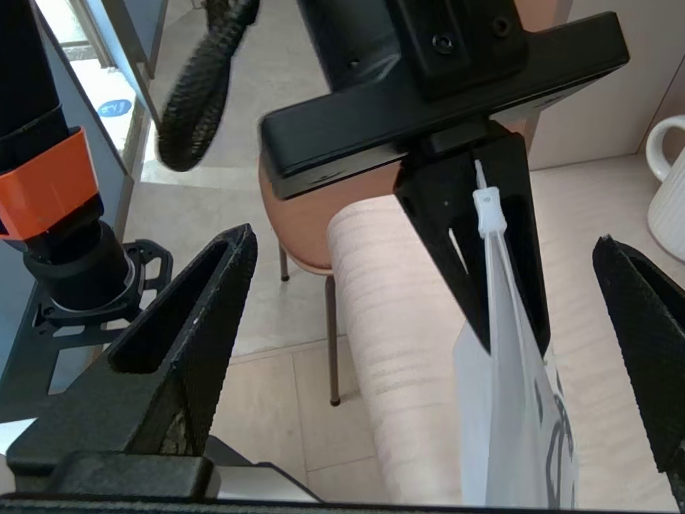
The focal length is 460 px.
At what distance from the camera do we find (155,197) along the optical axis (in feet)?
5.389

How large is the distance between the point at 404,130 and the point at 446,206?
28mm

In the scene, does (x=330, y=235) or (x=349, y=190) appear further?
(x=349, y=190)

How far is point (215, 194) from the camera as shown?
161.2 centimetres

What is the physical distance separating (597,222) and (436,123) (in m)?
0.326

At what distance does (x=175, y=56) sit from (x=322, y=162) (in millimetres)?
2488

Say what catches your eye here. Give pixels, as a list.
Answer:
- bag (506, 414)

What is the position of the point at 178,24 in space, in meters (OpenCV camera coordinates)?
(-0.862, -1.236, 2.521)

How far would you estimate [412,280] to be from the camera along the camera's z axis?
13.88 inches

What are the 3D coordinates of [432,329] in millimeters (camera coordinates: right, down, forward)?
(65, 52, 325)

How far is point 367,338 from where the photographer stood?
336mm

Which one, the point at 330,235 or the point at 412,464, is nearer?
the point at 412,464

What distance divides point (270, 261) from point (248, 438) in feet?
1.764

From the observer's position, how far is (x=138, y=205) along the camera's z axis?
162.4 cm

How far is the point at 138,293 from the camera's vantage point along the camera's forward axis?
21.58 inches

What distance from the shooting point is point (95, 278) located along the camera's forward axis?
0.506 meters

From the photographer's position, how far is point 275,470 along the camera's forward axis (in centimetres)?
75.9

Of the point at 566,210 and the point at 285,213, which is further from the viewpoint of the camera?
the point at 285,213
